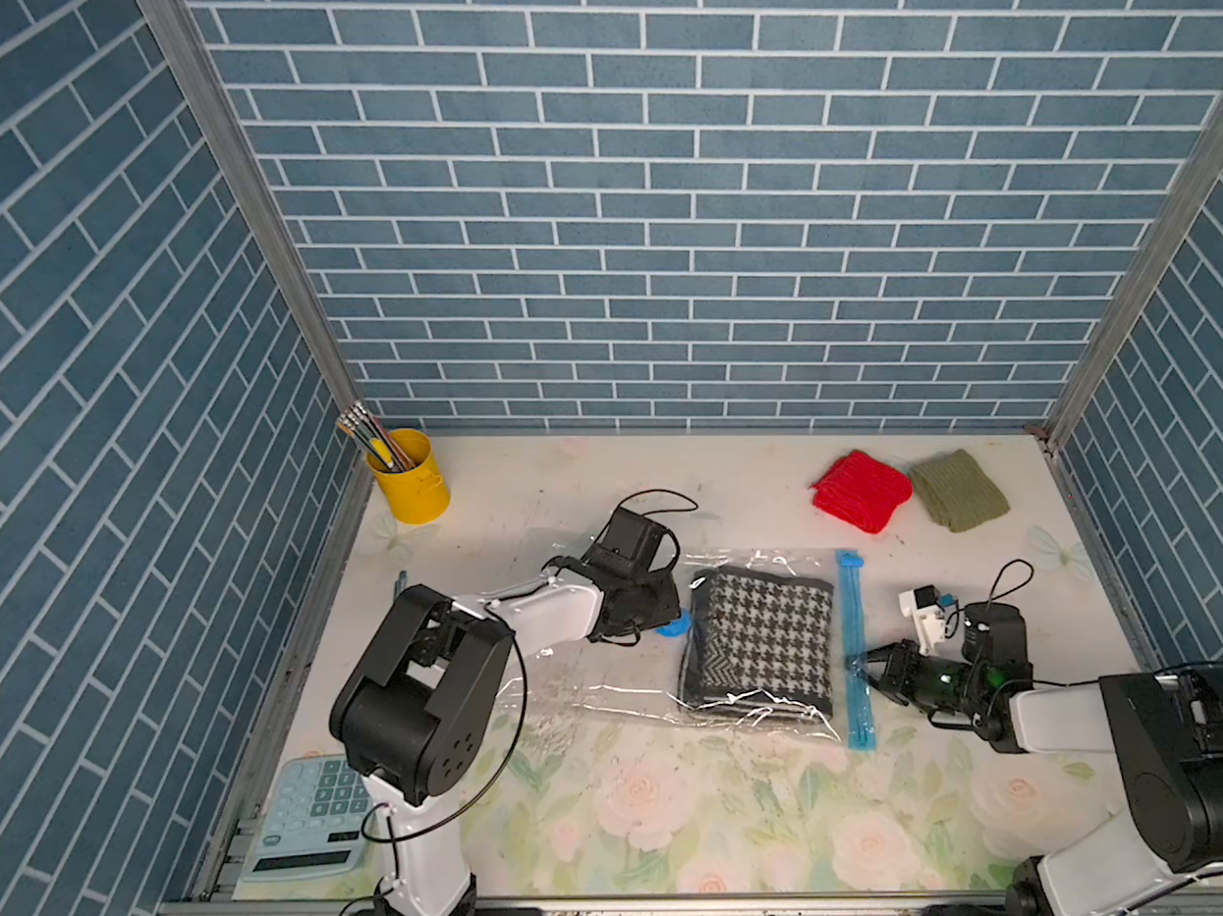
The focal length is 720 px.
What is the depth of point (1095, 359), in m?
1.133
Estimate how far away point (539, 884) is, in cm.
79.5
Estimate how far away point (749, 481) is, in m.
1.163
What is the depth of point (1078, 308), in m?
1.086
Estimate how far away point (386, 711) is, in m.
0.508
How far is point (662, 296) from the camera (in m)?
1.058
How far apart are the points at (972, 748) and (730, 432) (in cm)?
63.3
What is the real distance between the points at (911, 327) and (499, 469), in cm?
69.0
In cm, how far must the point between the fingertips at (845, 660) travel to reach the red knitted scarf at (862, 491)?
28.5
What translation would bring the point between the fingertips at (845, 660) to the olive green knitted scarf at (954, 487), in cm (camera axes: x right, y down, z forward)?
20.4, -22.5, 17.0
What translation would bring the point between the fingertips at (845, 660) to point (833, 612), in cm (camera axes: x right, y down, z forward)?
-0.5, -5.4, 4.8
